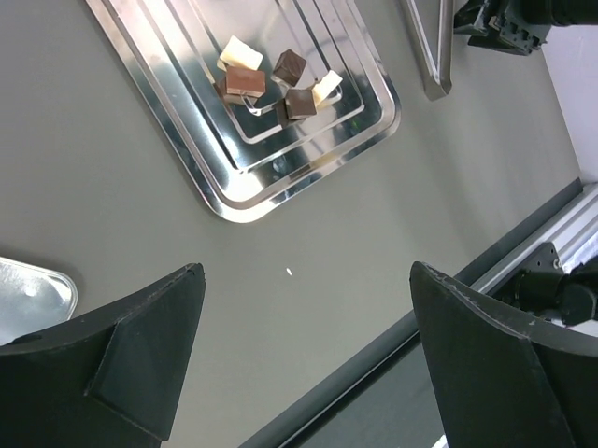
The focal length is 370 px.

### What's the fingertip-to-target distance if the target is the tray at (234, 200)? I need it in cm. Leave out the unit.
20.7

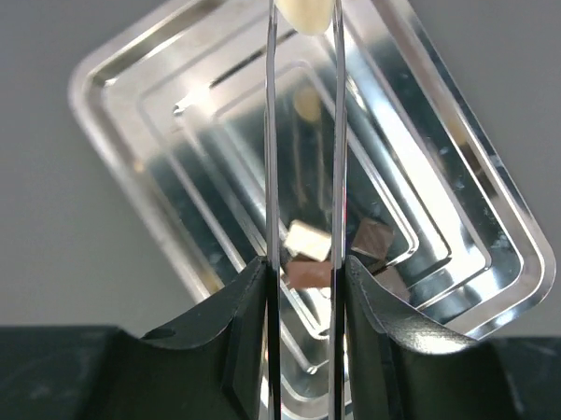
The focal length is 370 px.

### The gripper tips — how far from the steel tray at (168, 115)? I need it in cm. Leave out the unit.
20.3

